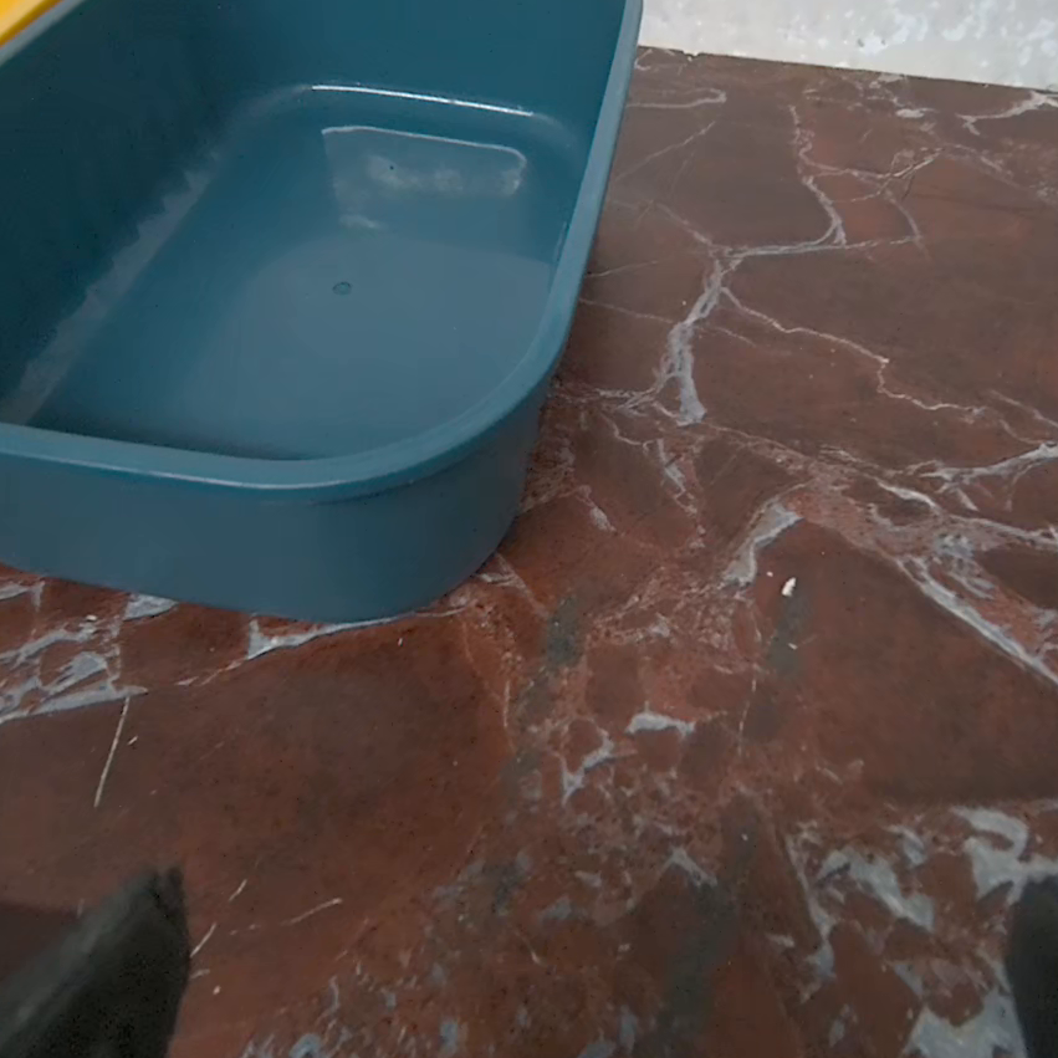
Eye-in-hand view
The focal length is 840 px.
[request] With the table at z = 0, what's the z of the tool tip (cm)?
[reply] The tips are 7.3 centimeters up.
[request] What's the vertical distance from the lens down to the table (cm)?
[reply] It's 17.7 centimeters up.
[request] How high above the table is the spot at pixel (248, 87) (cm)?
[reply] Its height is 1.5 centimeters.
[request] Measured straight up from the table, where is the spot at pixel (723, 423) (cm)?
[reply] It's 0.0 centimeters up.
